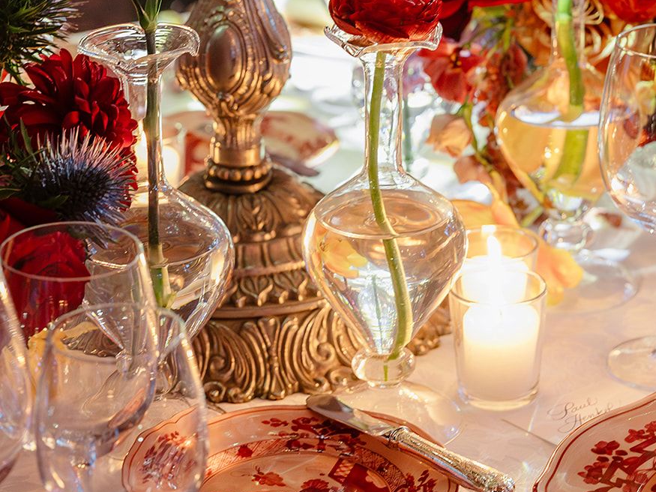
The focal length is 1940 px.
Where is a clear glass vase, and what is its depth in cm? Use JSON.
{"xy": [386, 247], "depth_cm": 110.4}
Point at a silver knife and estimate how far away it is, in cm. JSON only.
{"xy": [419, 447], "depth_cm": 105.6}
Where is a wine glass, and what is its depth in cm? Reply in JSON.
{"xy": [125, 454], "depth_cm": 90.1}
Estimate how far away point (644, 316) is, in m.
1.280
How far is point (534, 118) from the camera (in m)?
1.317
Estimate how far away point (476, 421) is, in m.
1.144
